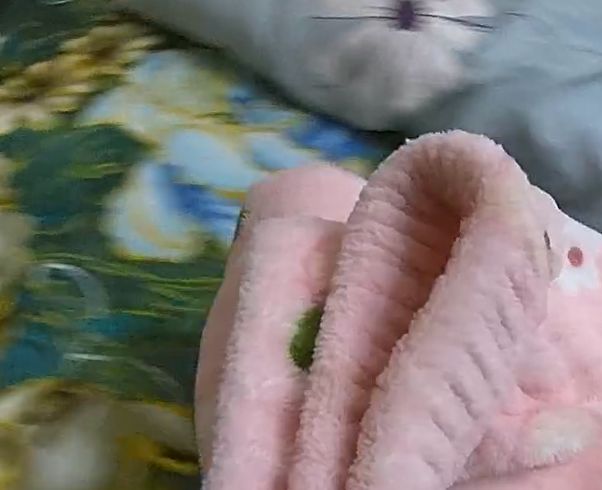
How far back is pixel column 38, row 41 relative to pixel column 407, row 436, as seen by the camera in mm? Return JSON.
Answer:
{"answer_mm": 292}
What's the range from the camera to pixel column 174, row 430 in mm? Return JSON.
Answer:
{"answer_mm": 227}
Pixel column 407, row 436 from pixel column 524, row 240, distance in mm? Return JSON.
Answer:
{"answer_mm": 38}
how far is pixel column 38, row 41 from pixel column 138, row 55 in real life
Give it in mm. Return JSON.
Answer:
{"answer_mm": 95}
